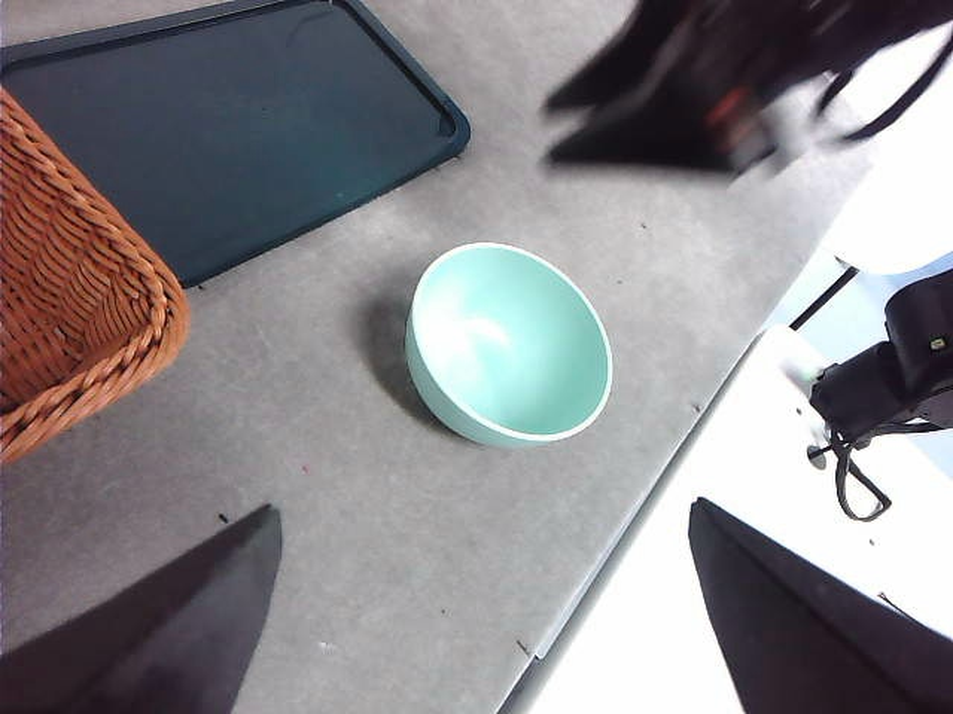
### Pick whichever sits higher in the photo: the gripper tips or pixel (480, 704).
The gripper tips

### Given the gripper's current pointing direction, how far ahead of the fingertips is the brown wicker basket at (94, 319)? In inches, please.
~6.9 inches

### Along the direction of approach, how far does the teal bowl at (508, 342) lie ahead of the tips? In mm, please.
~296 millimetres

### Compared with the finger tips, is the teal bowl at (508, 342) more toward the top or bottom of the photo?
Top

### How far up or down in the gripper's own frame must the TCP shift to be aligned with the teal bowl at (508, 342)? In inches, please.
Down by 2.7 inches

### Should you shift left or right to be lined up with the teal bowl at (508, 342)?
Right

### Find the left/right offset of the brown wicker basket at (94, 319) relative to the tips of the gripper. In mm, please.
Left by 170 millimetres

